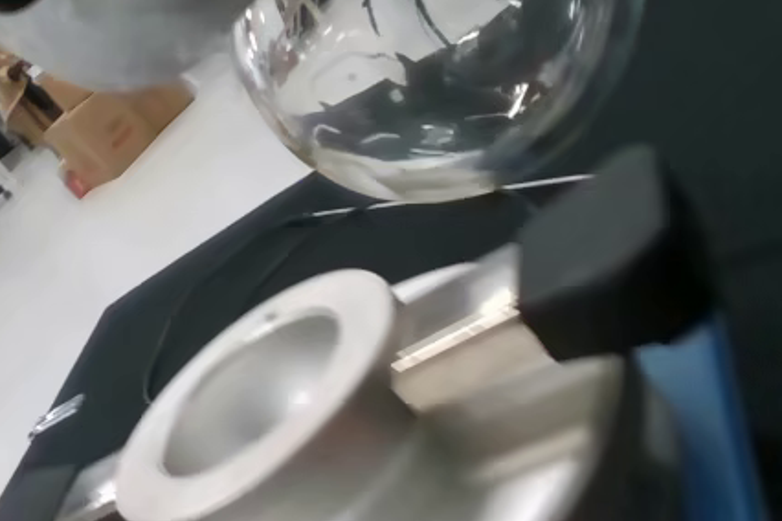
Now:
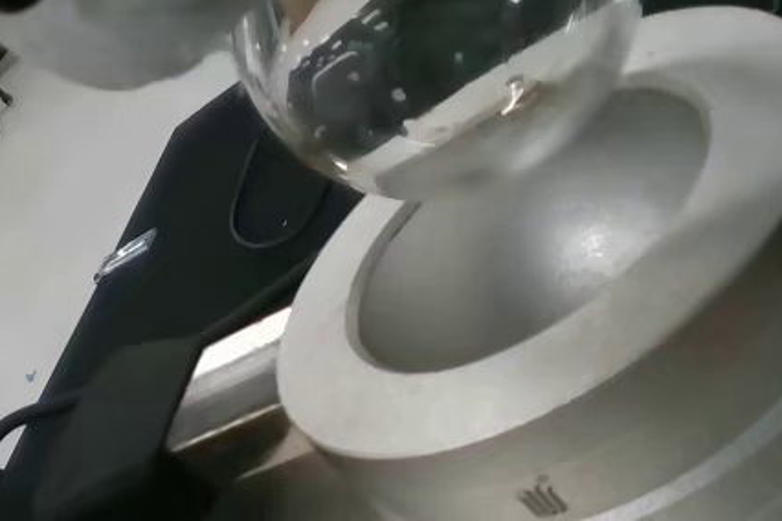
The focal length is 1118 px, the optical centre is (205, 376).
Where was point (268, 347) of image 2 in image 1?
[118, 470]
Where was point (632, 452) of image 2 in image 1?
[289, 518]
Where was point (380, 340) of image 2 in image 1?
[177, 462]
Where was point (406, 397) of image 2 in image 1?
[178, 491]
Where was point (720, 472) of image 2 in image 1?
out of view
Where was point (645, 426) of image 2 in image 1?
[293, 502]
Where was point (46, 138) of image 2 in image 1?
out of view
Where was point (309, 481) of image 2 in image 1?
out of view
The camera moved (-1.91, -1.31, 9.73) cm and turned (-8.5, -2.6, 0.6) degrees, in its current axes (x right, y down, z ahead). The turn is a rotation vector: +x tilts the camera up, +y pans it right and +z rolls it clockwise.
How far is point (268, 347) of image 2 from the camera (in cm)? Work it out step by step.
Same point in image 1: (118, 470)
Lens distortion: small
Corrected for the turn = (118, 470) rotated by (8.5, 2.6, -0.6) degrees = (169, 304)
Shift in x = 169 - 268 = -99 px
Pixels from centre = 169 - 205 = -36 px
Depth = (focal length × move right - pixels from centre × move ahead) / shift = (1118 × (-1.91) - (-36) × 9.73) / (-99) = (-2135.38 - (-350.28)) / (-99) = -1785.1 / (-99) = 18.0 cm
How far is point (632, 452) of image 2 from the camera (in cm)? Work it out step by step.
Same point in image 1: (289, 518)
Lens distortion: small
Corrected for the turn = (289, 518) rotated by (8.5, 2.6, -0.6) degrees = (340, 350)
Shift in x = 340 - 632 = -292 px
Pixels from centre = 340 - 205 = 135 px
Depth = (focal length × move right - pixels from centre × move ahead) / shift = (1118 × (-1.91) - 135 × 9.73) / (-292) = (-2135.38 - 1313.55) / (-292) = -3448.93 / (-292) = 11.8 cm
